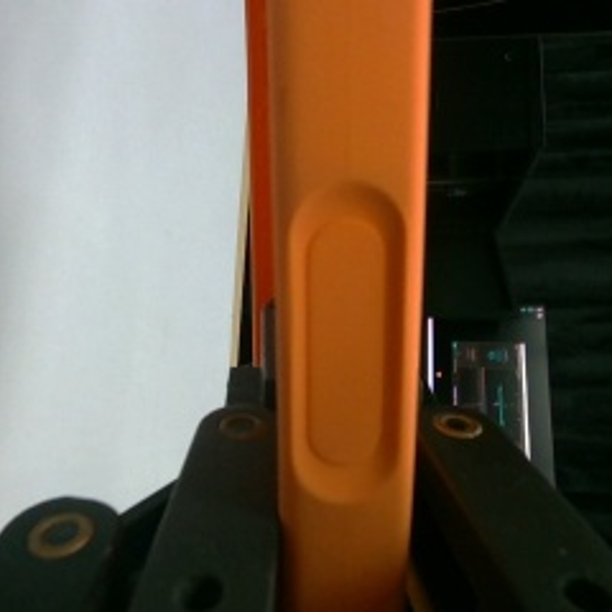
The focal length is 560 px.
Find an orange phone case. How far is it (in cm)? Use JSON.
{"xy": [350, 44], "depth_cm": 4.3}
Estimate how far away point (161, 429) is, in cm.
33.0
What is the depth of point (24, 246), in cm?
20.8
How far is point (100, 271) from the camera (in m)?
0.261
